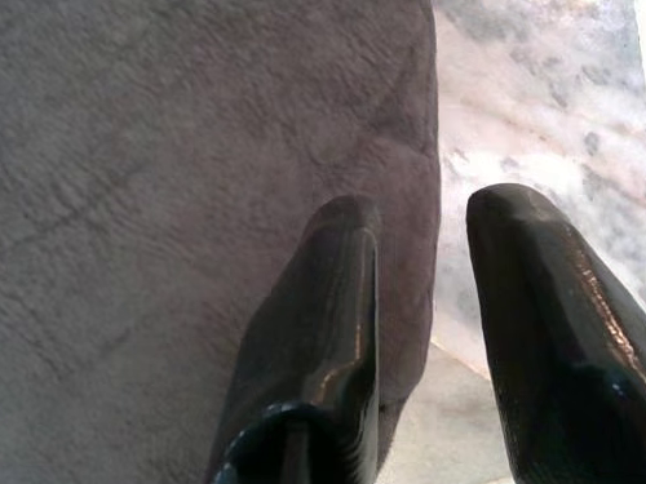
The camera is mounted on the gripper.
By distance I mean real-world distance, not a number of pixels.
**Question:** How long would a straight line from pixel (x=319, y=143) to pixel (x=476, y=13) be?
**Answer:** 62.0cm

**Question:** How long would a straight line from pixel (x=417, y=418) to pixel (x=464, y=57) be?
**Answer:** 46.5cm

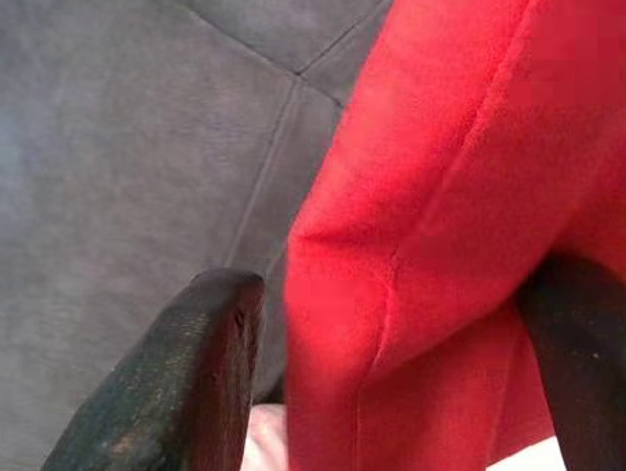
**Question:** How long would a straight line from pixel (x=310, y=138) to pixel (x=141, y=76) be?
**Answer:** 12.5cm

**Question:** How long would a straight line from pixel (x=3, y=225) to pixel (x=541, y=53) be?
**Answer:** 42.9cm

